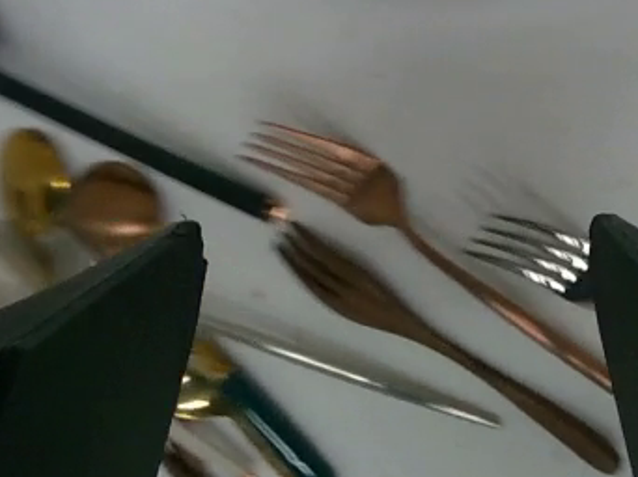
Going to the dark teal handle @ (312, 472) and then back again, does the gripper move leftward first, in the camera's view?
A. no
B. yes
B
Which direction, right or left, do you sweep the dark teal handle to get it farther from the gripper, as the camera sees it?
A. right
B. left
B
